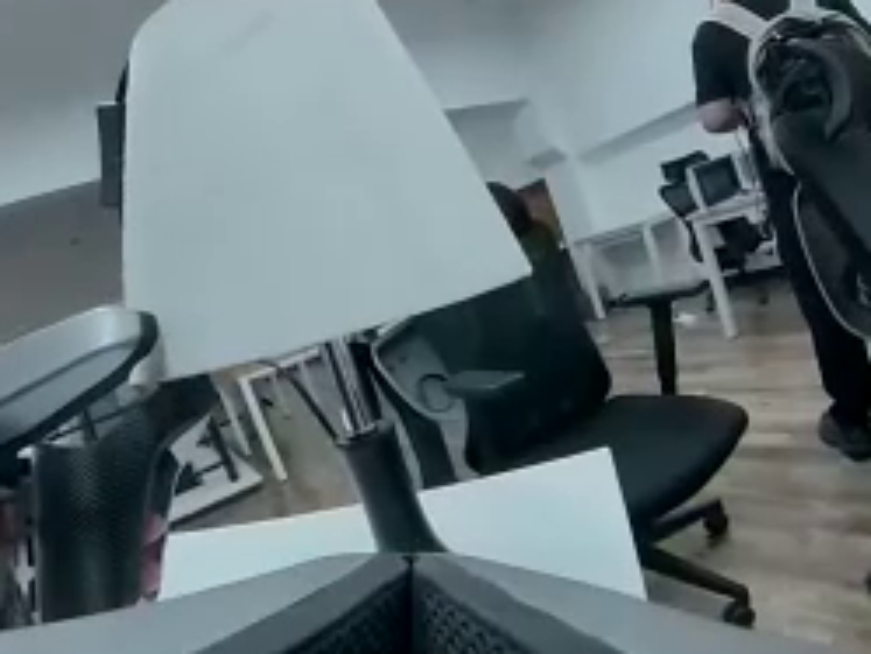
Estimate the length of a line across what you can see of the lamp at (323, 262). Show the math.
Actual size: about 15.1 cm
Endpoints: (161, 354), (476, 178)
Size in the image = sqrt((476 - 161)^2 + (354 - 178)^2) = 361 px
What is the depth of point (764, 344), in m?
2.520
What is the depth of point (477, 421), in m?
1.295
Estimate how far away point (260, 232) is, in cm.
19.3
